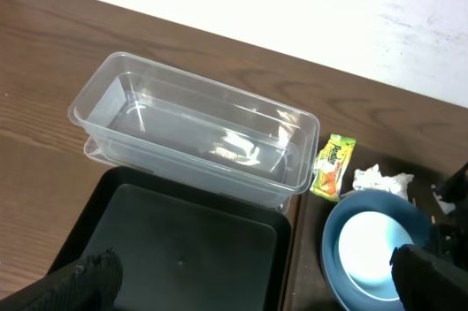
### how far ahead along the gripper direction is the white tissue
35.0 centimetres

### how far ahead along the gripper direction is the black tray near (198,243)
23.9 centimetres

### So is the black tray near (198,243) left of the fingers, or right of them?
left

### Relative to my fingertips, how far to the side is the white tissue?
right: 19.2 centimetres

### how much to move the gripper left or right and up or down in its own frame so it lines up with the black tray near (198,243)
left: 7.9 centimetres / down: 21.1 centimetres

